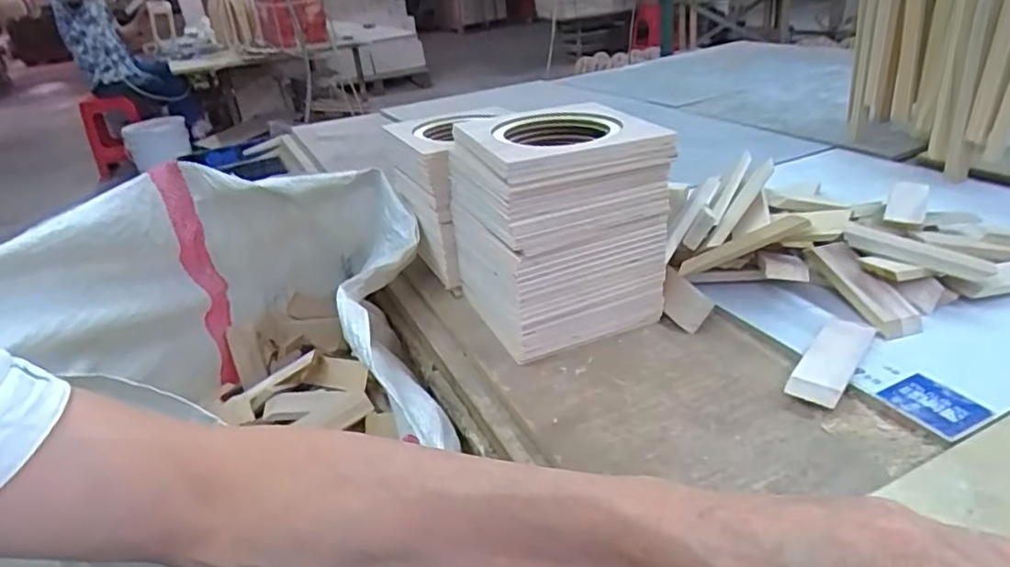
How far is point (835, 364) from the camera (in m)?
0.390
